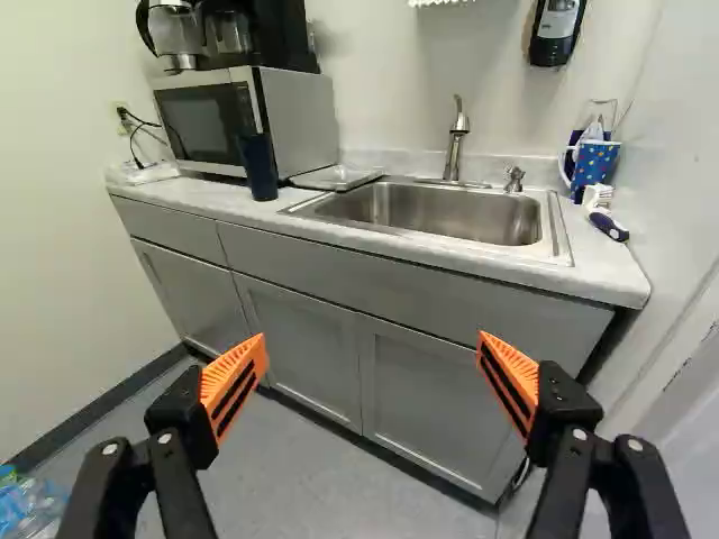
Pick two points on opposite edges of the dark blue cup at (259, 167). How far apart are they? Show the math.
Physical size ≈ 7.4 cm
Edges: (246, 170), (273, 164)
Apparent size = √((273 − 246)² + (170 − 164)²) = 28 px
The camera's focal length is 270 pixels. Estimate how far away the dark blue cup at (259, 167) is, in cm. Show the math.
Distance from the camera = focal length × physical size / apparent size = 270 × 7.4 / 28 = 71.4 cm
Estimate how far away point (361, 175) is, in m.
1.020
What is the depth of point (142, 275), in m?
1.157
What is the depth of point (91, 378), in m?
1.080
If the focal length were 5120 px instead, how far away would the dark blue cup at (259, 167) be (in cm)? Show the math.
Distance from the camera = focal length × physical size / apparent size = 5120 × 7.4 / 28 = 1353.1 cm
